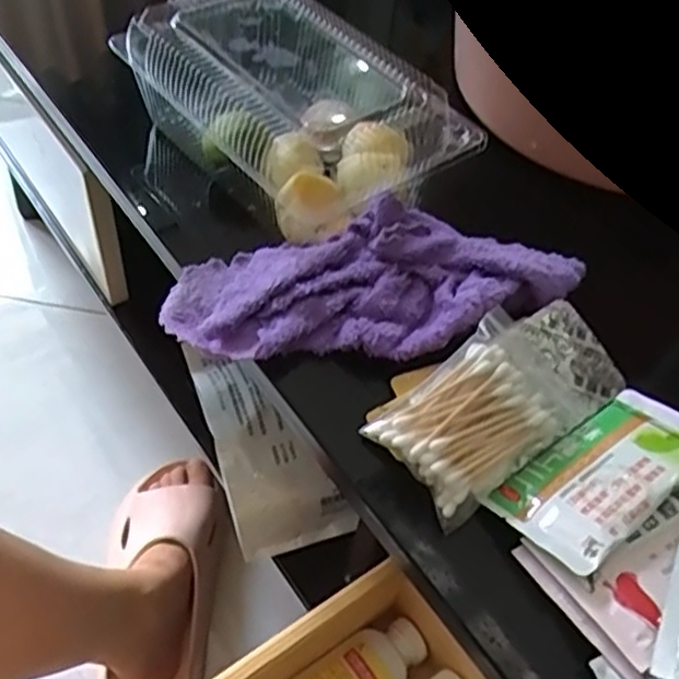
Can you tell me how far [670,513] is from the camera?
0.328 metres

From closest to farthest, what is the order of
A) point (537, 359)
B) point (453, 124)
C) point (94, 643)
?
point (537, 359) → point (453, 124) → point (94, 643)

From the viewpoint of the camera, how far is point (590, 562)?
300 millimetres

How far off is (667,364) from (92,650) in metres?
0.437

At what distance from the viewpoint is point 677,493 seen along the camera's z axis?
0.336 m

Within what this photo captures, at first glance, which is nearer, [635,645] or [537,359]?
[635,645]

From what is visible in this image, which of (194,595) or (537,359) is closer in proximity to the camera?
(537,359)

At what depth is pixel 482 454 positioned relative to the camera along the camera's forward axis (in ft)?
1.102

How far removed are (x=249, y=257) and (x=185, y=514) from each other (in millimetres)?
349

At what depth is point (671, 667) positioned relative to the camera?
0.911ft

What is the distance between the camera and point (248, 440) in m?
0.530

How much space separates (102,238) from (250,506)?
266 mm

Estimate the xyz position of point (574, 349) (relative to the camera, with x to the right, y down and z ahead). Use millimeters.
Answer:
(122, 5, 381)

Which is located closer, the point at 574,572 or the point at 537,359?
the point at 574,572

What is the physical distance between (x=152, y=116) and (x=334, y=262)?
0.190 meters

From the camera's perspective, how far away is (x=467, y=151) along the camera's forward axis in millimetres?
429

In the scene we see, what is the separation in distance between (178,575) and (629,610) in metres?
0.432

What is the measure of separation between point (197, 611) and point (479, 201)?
1.476 feet

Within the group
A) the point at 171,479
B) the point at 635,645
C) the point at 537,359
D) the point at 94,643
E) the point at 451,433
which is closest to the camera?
the point at 635,645

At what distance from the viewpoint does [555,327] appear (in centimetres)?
38.3

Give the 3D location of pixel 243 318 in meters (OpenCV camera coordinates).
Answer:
(-0.051, -0.011, 0.379)

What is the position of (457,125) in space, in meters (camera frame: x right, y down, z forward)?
(0.070, -0.127, 0.434)

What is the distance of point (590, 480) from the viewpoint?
33.1 cm
